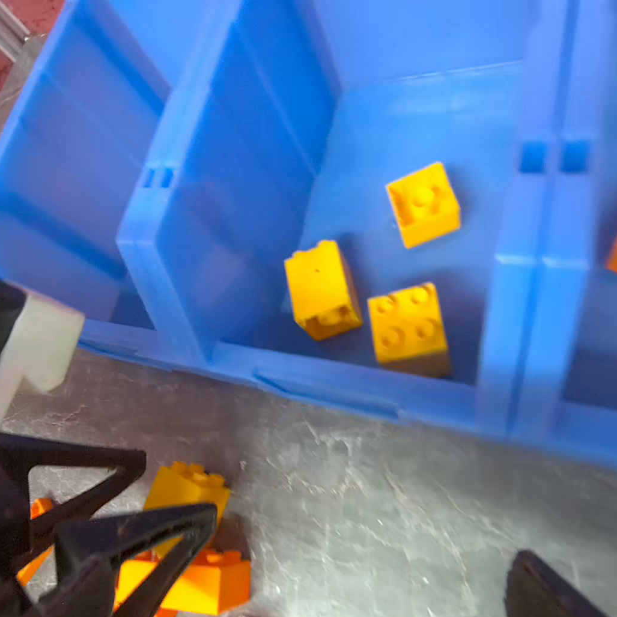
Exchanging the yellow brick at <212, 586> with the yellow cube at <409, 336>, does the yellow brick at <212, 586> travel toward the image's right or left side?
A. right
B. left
A.
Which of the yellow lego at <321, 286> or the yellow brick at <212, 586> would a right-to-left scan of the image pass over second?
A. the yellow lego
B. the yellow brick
B.
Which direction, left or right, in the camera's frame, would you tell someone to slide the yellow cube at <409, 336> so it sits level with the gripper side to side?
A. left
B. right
A.
